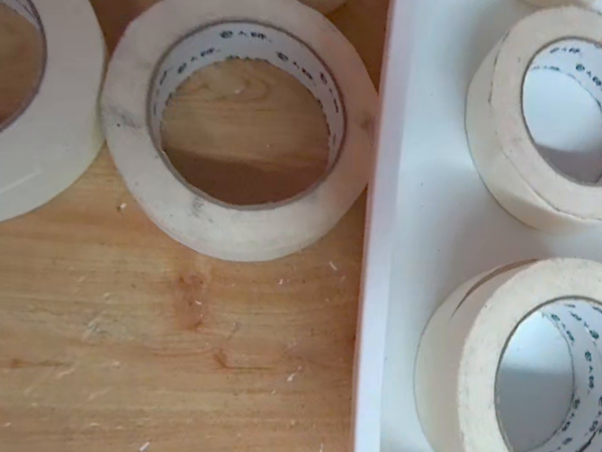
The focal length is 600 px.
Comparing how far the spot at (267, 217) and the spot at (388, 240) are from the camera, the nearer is the spot at (388, 240).
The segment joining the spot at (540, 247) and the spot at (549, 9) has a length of 12.3cm.
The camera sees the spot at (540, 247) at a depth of 32.7cm.
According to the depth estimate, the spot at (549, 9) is 31.3cm from the camera.
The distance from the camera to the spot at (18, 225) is 30.7cm.
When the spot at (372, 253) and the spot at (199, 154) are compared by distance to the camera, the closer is the spot at (372, 253).
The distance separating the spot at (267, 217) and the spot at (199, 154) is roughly 5.8cm.
